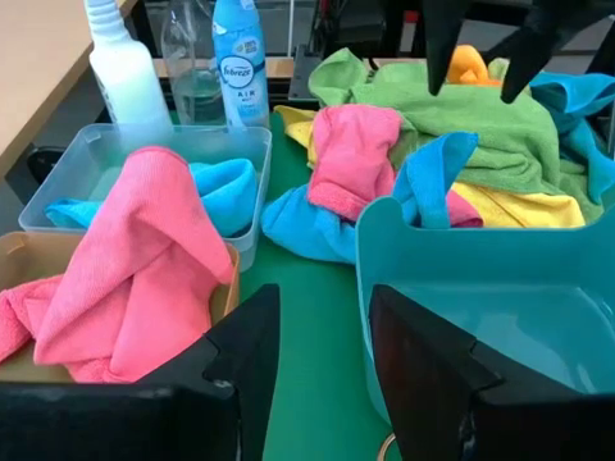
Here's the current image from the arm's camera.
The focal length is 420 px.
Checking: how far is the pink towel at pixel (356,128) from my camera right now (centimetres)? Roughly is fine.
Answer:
45 centimetres
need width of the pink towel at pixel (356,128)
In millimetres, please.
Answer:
79 millimetres
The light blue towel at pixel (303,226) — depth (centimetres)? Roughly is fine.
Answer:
46 centimetres
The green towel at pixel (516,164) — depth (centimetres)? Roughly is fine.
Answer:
45 centimetres
